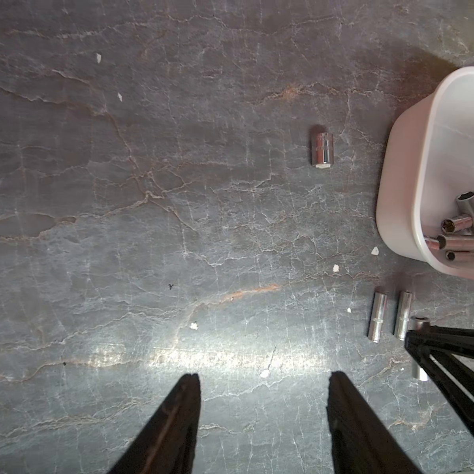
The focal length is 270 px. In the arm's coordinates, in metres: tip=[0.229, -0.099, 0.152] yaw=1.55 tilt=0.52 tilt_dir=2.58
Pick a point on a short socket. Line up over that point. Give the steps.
Short socket: pixel (322, 145)
Spot straight below the gripper: (216, 293)
Error right in the image ≈ 0.092 m
Error up in the image ≈ 0.122 m
Image right, in the arm's axes = (cos(yaw), sin(yaw)) = (cos(1.55), sin(1.55)) = (0.021, 1.000)
Image up, in the arm's axes = (-sin(yaw), cos(yaw)) = (-1.000, 0.021)
Move = error right * image right + error up * image up = 0.092 * (0.021, 1.000) + 0.122 * (-1.000, 0.021) = (-0.120, 0.095) m
Target = tip + move = (0.229, -0.099) + (-0.120, 0.095) = (0.109, -0.004) m
Distance to move = sqrt((-0.120)^2 + 0.095^2) = 0.153 m
Lined up before moving (within 0.02 m)? 0.153 >= 0.02, so no
